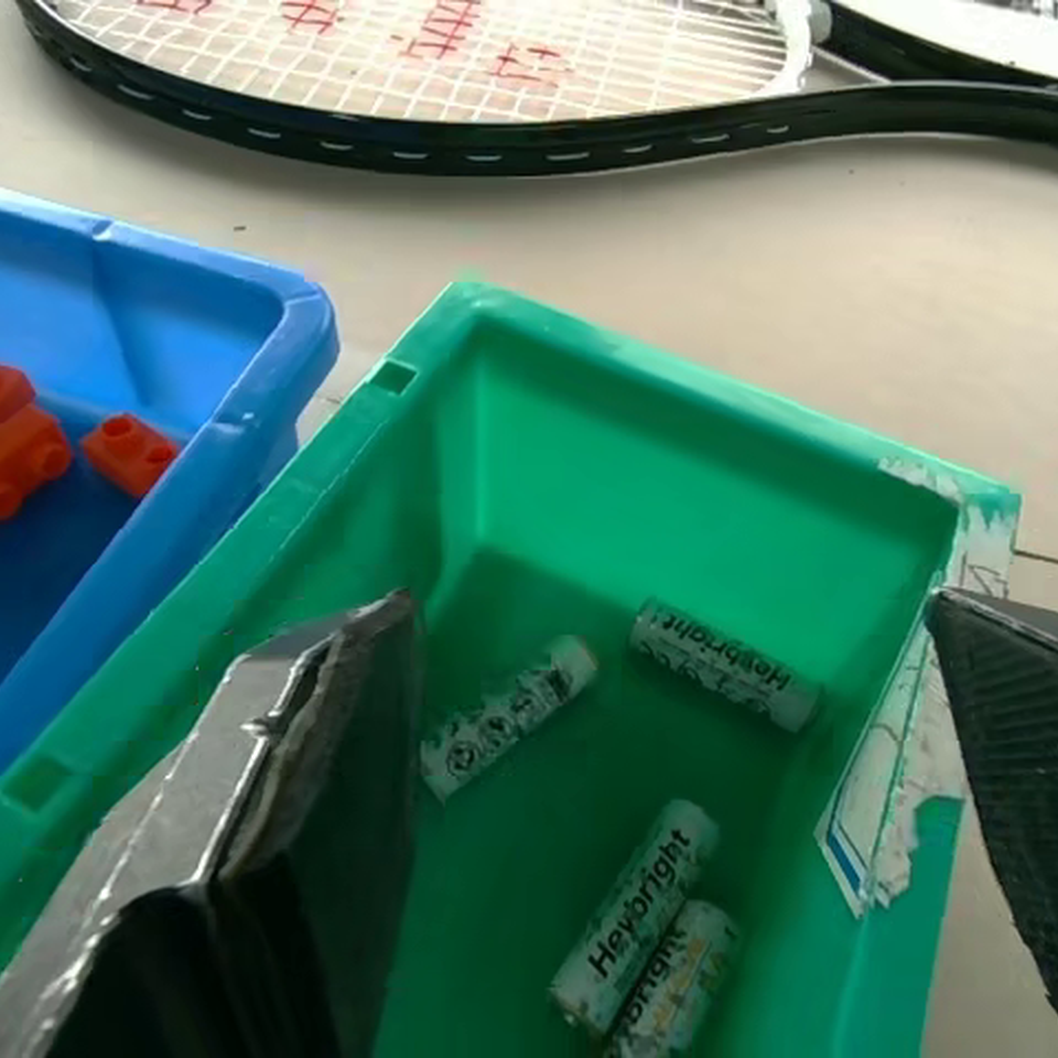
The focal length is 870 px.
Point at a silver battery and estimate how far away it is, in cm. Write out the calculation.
Position in the image: (726, 666)
Endpoints: (635, 620), (814, 712)
Size in the image = sqrt((814 - 635)^2 + (712 - 620)^2) = 201 px
Real size ≈ 4.6 cm
Depth = focal length * real size / size in the image = 870 * 4.6 / 201 = 19.9 cm
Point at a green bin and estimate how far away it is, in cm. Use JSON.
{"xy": [530, 468], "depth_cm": 20.2}
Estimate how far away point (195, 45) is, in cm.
36.4
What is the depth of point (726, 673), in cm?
20.2
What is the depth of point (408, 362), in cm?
17.1
